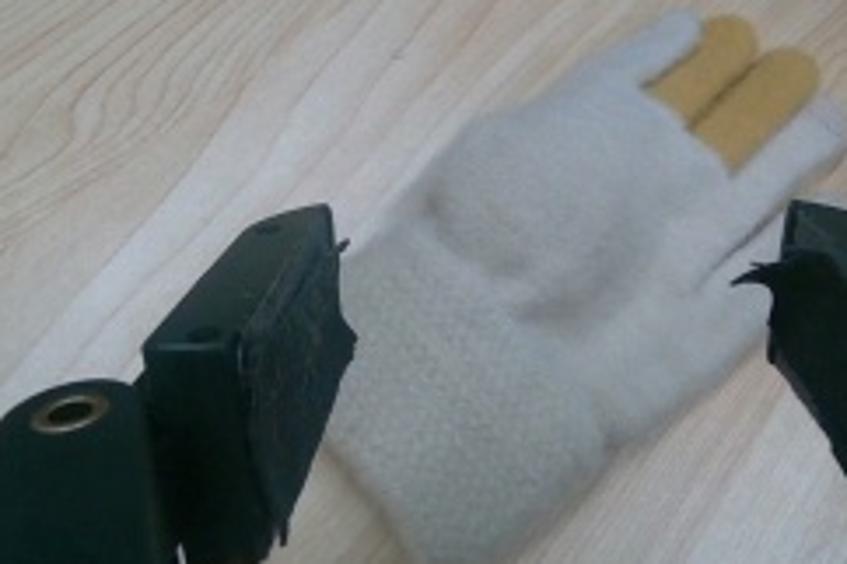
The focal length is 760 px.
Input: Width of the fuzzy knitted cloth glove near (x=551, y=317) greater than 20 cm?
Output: No
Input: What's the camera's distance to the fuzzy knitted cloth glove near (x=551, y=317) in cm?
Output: 18.8 cm
